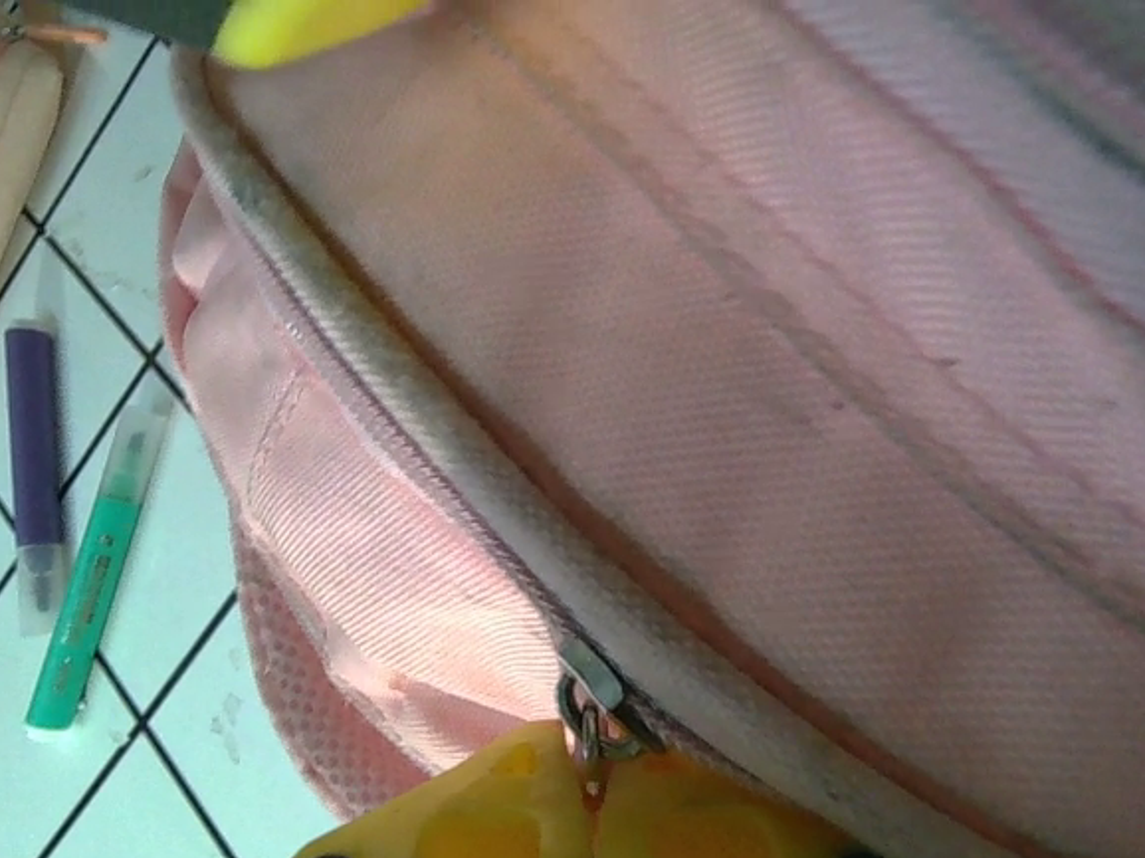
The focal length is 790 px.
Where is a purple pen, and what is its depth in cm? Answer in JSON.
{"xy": [30, 341], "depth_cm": 32.8}
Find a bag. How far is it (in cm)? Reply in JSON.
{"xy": [832, 262], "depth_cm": 6.9}
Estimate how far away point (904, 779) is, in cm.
6.6
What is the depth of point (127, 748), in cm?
29.5
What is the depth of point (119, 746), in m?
0.30
